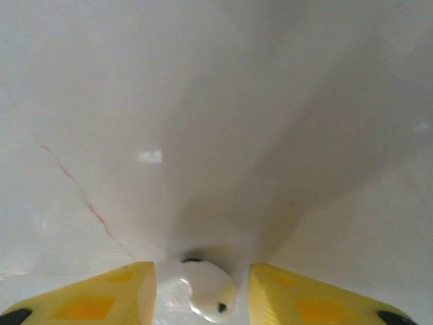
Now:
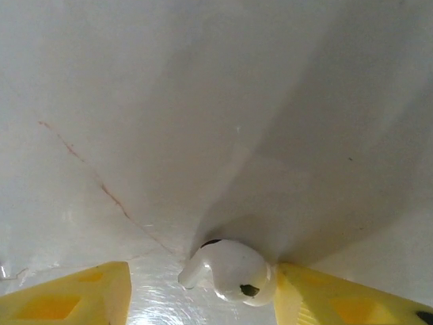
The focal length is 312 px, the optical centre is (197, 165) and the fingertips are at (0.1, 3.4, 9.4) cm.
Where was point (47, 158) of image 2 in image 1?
[43, 176]
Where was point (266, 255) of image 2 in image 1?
[232, 276]
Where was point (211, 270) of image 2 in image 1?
[189, 287]
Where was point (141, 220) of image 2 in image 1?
[121, 237]
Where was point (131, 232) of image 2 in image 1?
[109, 247]
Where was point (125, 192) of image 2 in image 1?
[109, 212]
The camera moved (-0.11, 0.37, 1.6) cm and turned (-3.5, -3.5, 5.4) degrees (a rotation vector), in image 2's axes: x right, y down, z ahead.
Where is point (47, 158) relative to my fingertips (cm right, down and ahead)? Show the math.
Match in image 1: (43, 176)
Lens distortion: small
With the camera's turn undone = (43, 176) rotated by (3.5, 3.5, -5.4) degrees = (67, 170)
Disparity in x = 67 - 47 = 20 px
Pixels from centre = 67 - 197 = -130 px
Depth = (focal length * move right - pixels from centre * move ahead) / disparity = (312 * (-0.11) - (-130) * 1.6) / 20 = (-34.32 - (-208)) / 20 = 173.68 / 20 = 8.7 cm
Right of the camera = (x - centre x) * depth / focal length = (47 - 197) * 8.7 / 312 = -4.2 cm
Down from the camera = (y - centre y) * depth / focal length = (158 - 165) * 8.7 / 312 = -0.2 cm
Offset = (right, down, depth) - fingertips = (-4.2, -0.2, 8.7) - (0.1, 3.4, 9.4) = (-4.3, -3.6, -0.7) cm
If I closed now, would that point be between the fingertips? no
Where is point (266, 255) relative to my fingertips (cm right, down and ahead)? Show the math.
Match in image 1: (232, 276)
Lens distortion: small
With the camera's turn undone = (232, 276) rotated by (3.5, 3.5, -5.4) degrees = (260, 251)
Disparity in x = 260 - 266 = -6 px, too small to triangulate
Depth by eye ~ 8.8 cm
Right of the camera = (x - centre x) * depth / focal length = (266 - 197) * 8.8 / 312 = 1.9 cm
Down from the camera = (y - centre y) * depth / focal length = (255 - 165) * 8.8 / 312 = 2.5 cm
Offset = (right, down, depth) - fingertips = (1.9, 2.5, 8.8) - (0.1, 3.4, 9.4) = (1.8, -0.9, -0.6) cm
If I closed now, would that point be between the fingertips? yes
